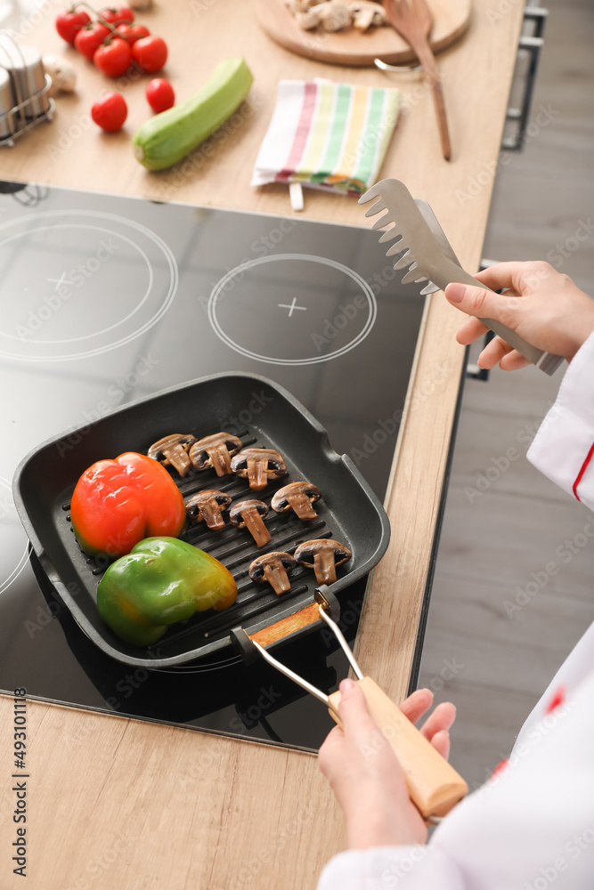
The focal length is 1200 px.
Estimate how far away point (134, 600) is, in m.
0.874
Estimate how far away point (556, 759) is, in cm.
73.3
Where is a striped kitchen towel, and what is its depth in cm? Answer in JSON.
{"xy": [328, 136], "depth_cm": 138.1}
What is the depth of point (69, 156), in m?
1.388
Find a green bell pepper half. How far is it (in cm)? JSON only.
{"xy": [161, 589], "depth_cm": 87.9}
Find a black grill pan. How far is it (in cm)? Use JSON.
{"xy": [227, 545], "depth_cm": 97.2}
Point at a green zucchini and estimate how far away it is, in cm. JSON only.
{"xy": [192, 117], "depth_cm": 135.5}
